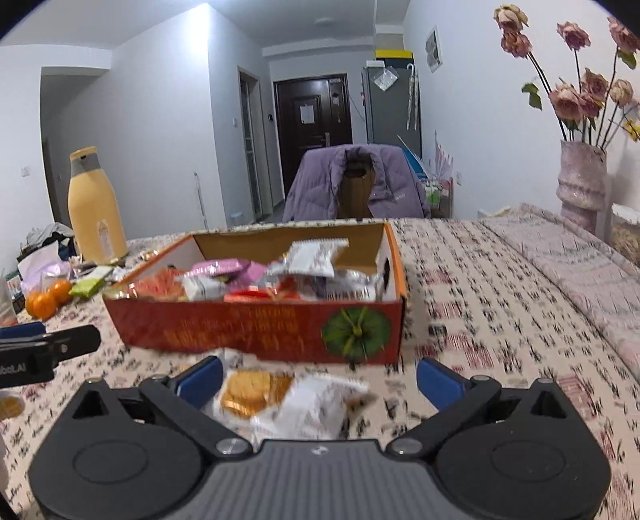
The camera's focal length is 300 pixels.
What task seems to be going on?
Handling wrapped snacks by the box

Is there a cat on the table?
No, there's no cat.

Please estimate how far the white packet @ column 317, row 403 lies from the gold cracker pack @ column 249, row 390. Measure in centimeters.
6.4 cm.

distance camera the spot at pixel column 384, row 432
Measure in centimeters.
19.5 cm.

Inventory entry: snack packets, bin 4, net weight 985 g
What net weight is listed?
985 g

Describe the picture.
A black gripper with blue tips faces a table with a patterned cloth, an open red box of wrapped snacks, oranges and a vase of flowers, with a purple jacket on a chair behind.

